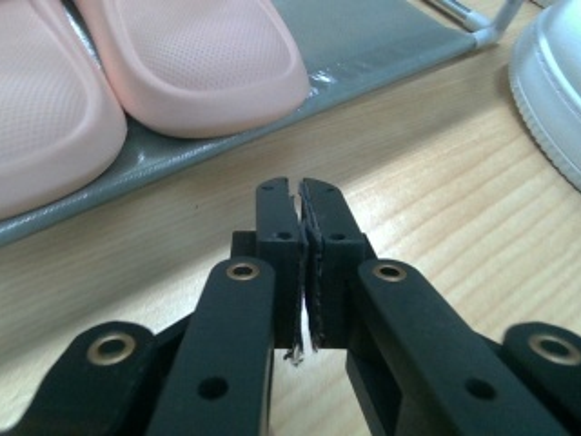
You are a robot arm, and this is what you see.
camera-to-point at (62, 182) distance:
5.2 inches
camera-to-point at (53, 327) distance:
5.0 inches
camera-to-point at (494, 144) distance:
8.7 inches
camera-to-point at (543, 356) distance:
2.3 inches
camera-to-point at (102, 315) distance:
5.2 inches
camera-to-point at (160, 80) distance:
6.1 inches
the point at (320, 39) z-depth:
9.8 inches
